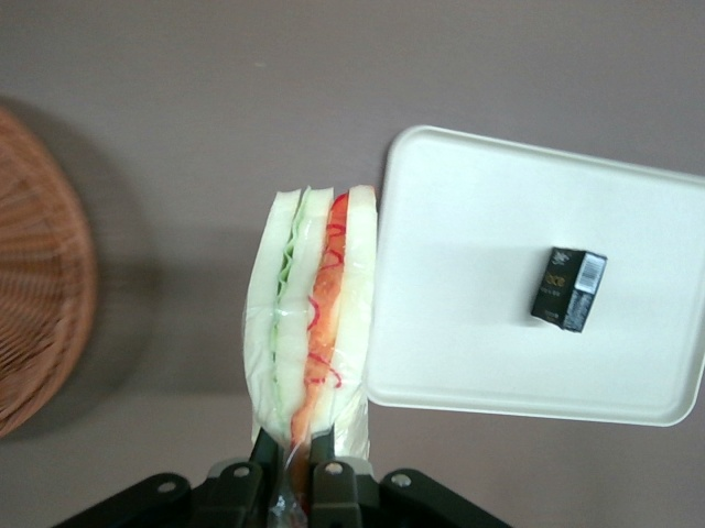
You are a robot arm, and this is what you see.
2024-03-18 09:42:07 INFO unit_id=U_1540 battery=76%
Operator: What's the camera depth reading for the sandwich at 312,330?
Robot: In this image, the depth of the sandwich at 312,330 is roughly 14cm.
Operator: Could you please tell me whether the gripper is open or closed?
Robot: The gripper is closed on the end of the sandwich's packaging.
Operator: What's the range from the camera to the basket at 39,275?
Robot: Relative to the camera, the basket at 39,275 sits at a depth of 35cm.
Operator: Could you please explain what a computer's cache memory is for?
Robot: Cache memory keeps frequently used data close to the processor so it can be accessed faster.
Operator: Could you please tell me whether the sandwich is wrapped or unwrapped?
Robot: The sandwich is wrapped in clear plastic.
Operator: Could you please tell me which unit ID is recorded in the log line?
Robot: The unit ID recorded is U_1540.
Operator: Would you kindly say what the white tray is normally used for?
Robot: It is normally used for carrying or serving food and other small items.
